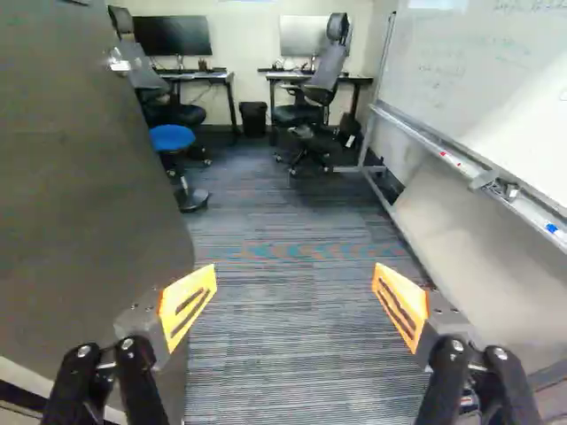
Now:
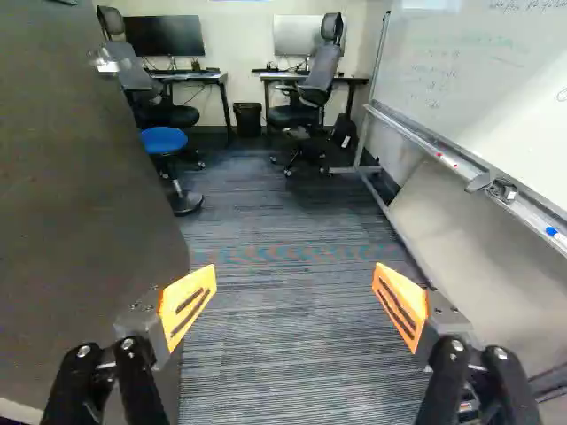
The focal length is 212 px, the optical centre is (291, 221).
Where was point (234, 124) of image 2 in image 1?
[239, 123]
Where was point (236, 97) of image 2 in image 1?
[242, 96]
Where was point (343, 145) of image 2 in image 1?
[347, 145]
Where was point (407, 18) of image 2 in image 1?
[412, 18]
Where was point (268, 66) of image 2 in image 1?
[274, 66]
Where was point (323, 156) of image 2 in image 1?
[328, 155]
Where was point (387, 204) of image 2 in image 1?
[391, 204]
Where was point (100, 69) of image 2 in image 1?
[113, 68]
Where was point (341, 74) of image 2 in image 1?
[346, 74]
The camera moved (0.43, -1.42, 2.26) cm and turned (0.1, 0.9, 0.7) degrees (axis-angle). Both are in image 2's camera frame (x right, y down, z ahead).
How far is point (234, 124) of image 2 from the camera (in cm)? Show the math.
Same point in image 1: (239, 123)
Lens distortion: small
Corrected for the turn = (239, 123) rotated by (-0.1, -0.9, -0.7) degrees = (234, 124)
Shift in x = 234 − 234 = 0 px, too small to triangulate
Depth ≈ 305.9 cm
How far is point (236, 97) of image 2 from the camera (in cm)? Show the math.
Same point in image 1: (242, 96)
Lens distortion: small
Corrected for the turn = (242, 96) rotated by (-0.1, -0.9, -0.7) degrees = (237, 97)
Shift in x = 237 − 236 = 1 px, too small to triangulate
Depth ≈ 283.9 cm
